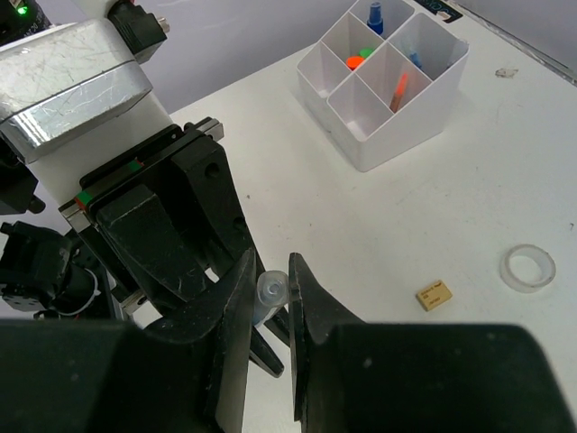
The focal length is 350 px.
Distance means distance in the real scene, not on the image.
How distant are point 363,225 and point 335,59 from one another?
0.238 m

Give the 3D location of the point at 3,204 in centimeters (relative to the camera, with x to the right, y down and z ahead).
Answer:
(-17.3, -1.1, 21.1)

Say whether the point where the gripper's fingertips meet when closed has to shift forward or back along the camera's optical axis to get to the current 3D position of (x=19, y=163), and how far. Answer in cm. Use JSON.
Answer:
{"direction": "forward", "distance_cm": 6.5}

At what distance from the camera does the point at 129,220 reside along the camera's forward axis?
135mm

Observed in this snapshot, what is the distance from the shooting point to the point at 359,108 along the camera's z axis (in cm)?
50.2

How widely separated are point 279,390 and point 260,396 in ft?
0.076

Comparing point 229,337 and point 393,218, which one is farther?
point 393,218

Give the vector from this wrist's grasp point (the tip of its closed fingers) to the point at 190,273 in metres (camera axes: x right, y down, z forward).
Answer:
(-0.038, 0.007, 0.011)

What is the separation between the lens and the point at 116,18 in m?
0.107

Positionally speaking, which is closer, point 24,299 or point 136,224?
point 136,224

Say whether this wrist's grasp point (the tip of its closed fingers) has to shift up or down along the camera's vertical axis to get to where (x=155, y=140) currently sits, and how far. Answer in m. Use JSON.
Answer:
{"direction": "up", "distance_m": 0.052}

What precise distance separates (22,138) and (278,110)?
532 millimetres

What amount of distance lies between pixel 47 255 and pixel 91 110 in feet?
1.209

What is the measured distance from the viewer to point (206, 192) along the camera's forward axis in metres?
0.157

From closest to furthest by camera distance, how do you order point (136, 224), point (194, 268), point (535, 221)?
point (136, 224) < point (194, 268) < point (535, 221)

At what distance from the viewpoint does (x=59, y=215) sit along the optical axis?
0.571 metres

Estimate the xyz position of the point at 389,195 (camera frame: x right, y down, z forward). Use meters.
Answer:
(0.136, -0.036, 0.476)

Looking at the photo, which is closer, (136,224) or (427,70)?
(136,224)

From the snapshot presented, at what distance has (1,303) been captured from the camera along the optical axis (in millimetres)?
506

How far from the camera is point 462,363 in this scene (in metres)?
0.032

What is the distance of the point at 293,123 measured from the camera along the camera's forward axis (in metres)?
0.573

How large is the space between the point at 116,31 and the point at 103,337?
0.103 metres

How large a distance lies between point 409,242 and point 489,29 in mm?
432

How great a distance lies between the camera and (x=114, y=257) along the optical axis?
0.172 meters

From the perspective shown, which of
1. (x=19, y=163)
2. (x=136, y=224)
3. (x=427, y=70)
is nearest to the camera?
(x=136, y=224)

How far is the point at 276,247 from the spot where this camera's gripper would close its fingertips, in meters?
0.323

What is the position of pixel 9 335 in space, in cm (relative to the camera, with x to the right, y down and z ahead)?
(-2.7, 1.1, 3.3)
